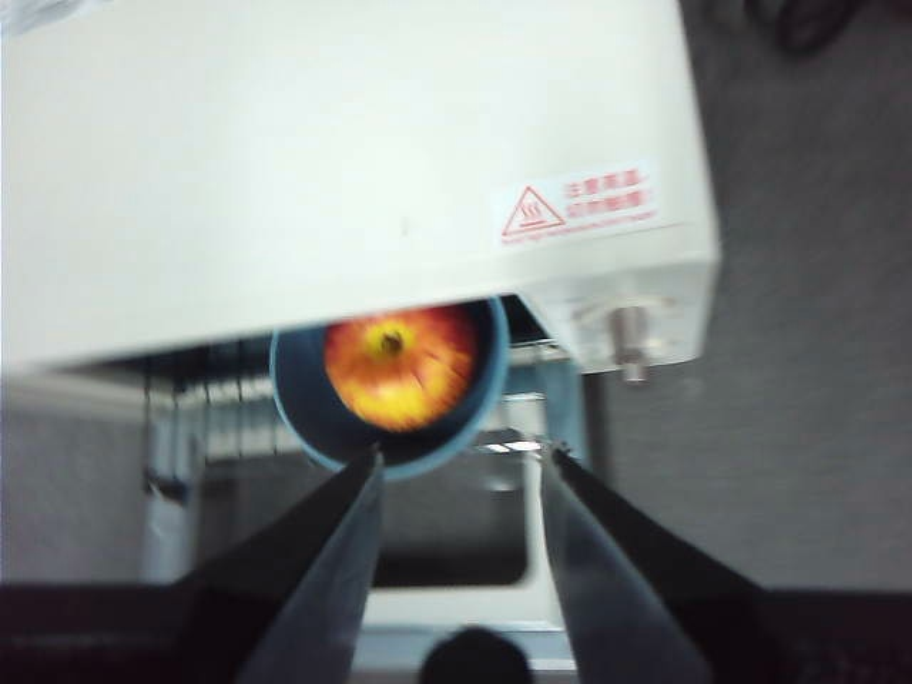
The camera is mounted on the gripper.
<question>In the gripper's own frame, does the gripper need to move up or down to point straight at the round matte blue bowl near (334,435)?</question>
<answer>down</answer>
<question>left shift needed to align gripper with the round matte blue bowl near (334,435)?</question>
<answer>yep</answer>
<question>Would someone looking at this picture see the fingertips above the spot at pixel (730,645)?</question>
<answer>yep</answer>
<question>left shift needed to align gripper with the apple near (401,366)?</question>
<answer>yep</answer>
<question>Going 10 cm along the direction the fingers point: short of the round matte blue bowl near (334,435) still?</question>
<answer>yep</answer>
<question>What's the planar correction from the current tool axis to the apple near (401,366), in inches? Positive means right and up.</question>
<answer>[-1.1, -1.6]</answer>
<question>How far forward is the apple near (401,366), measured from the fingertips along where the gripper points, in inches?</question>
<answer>5.6</answer>
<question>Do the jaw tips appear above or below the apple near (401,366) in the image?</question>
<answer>below</answer>
